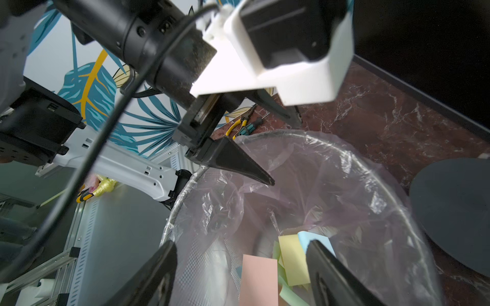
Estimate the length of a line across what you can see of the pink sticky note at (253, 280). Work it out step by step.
Actual span ≈ 5.1 cm
Opposite edges: (241, 280), (277, 280)
Span in pixels = 277 − 241 = 36 px
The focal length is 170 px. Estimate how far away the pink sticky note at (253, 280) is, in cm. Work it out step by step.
Depth = focal length × actual span / span in pixels = 170 × 5.1 / 36 = 24.1 cm
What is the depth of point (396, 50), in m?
0.265
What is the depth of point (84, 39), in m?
0.140
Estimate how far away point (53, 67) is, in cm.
44.5
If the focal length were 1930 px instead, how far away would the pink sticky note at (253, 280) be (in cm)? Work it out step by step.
Depth = focal length × actual span / span in pixels = 1930 × 5.1 / 36 = 273.4 cm
